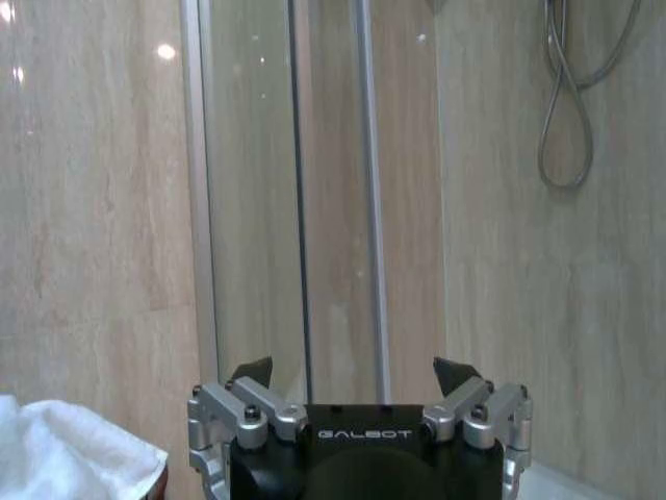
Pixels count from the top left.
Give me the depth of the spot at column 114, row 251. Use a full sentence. In camera coordinates, the spot at column 114, row 251 has a depth of 65.0cm.
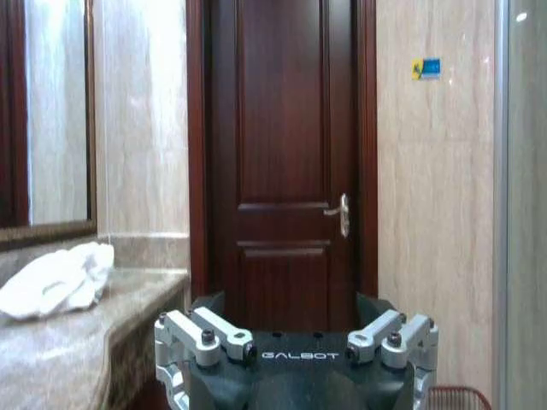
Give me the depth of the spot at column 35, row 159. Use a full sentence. In camera coordinates, the spot at column 35, row 159 has a depth of 123.7cm.
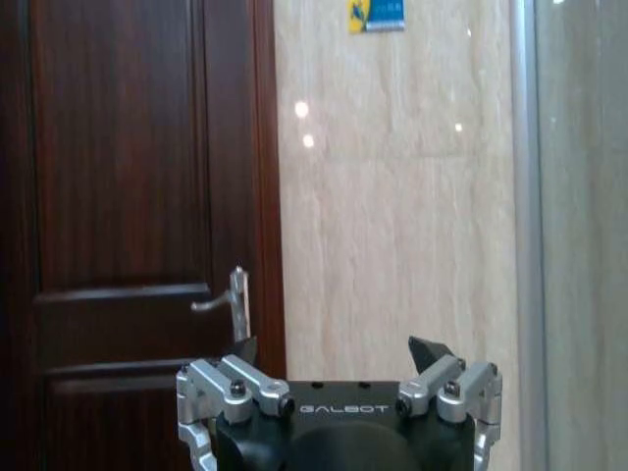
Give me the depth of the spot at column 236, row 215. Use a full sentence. In camera coordinates, the spot at column 236, row 215 has a depth of 78.5cm.
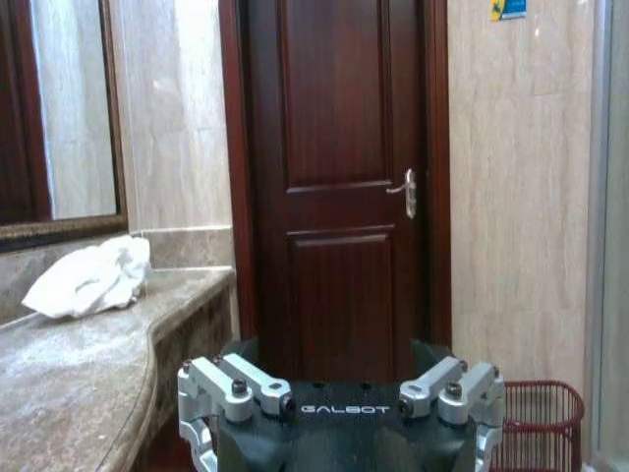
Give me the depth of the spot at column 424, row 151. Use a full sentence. In camera coordinates, the spot at column 424, row 151 has a depth of 123.8cm.
